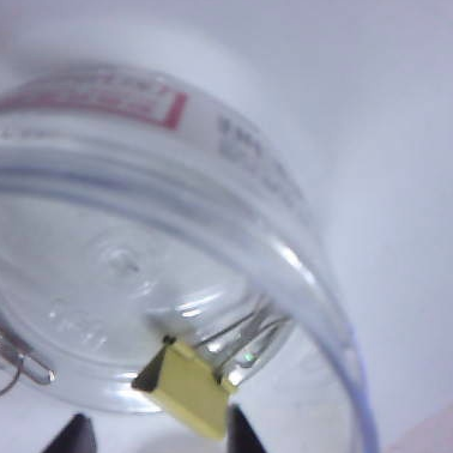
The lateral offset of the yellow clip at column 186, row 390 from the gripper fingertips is 0.2 centimetres right.
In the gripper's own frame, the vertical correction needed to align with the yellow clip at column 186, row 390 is 2.7 centimetres down.
